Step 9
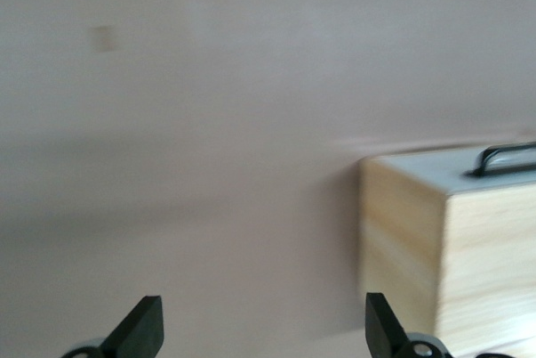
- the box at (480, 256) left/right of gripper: right
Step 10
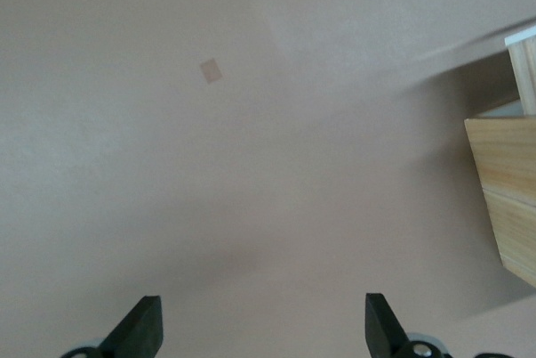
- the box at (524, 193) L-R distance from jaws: 32.0cm right
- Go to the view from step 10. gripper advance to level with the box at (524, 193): 28.5cm
